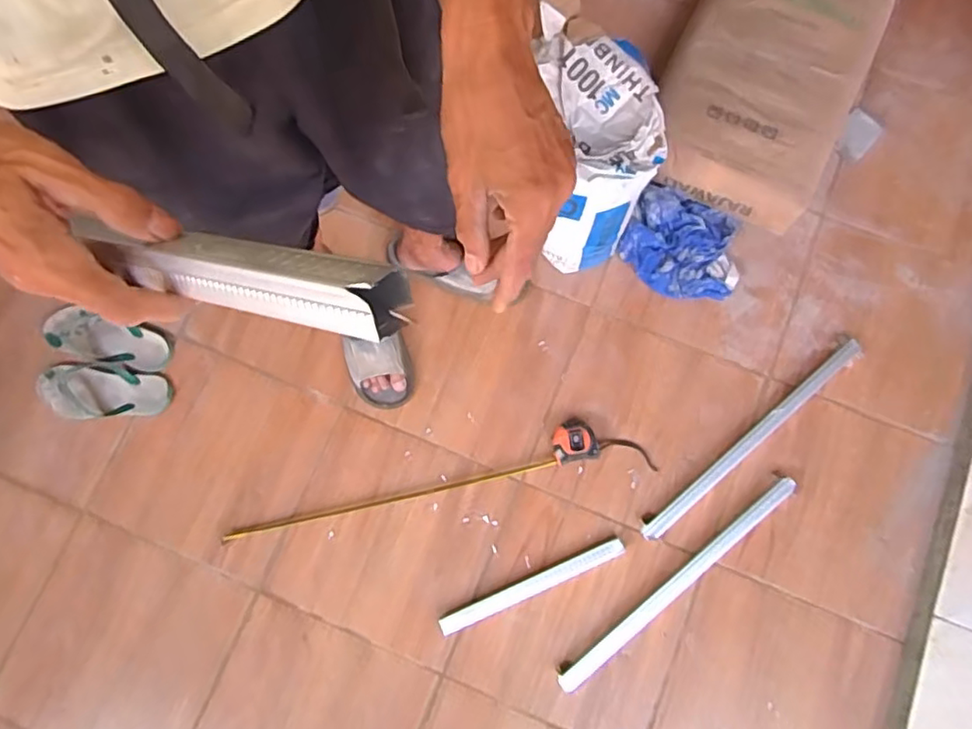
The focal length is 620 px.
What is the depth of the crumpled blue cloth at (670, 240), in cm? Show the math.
Edges: (627, 224), (739, 278)
Real span ≈ 26.8 cm
Apparent span = √((739 - 627)² + (278 - 224)²) = 124 px
Depth = focal length × real span / apparent span = 620 × 26.8 / 124 = 134.0 cm
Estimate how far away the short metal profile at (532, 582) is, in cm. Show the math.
Edges: (440, 628), (623, 543)
Real span ≈ 39.3 cm
Apparent span = √((623 - 440)² + (628 - 543)²) = 202 px
Depth = focal length × real span / apparent span = 620 × 39.3 / 202 = 120.6 cm
